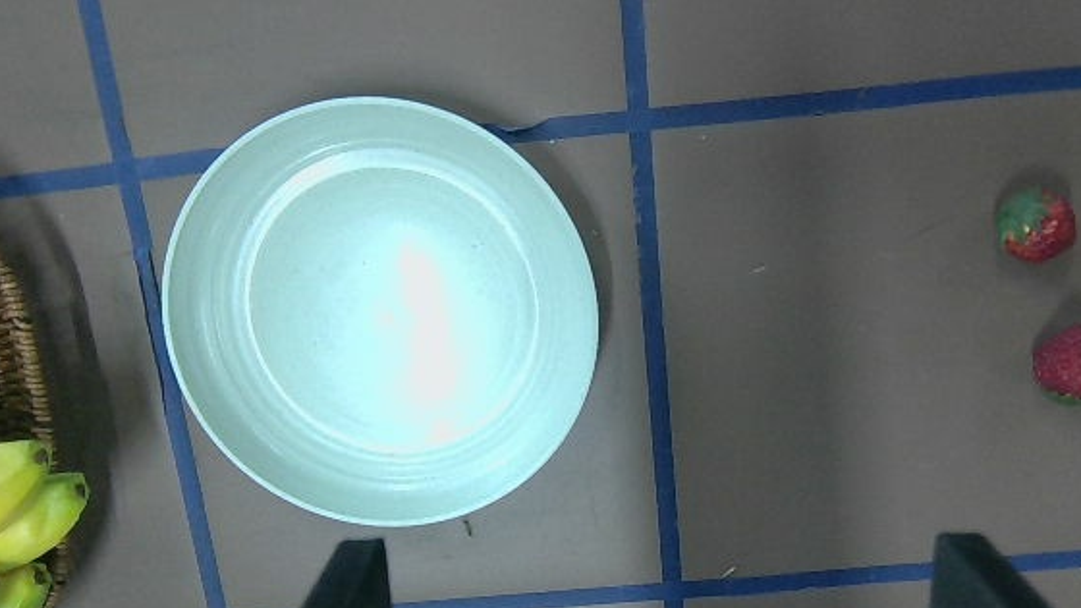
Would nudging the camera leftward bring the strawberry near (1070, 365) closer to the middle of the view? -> No.
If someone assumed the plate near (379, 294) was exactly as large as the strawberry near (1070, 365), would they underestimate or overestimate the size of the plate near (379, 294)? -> Underestimate.
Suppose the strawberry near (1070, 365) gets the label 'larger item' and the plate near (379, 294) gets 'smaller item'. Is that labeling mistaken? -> Yes.
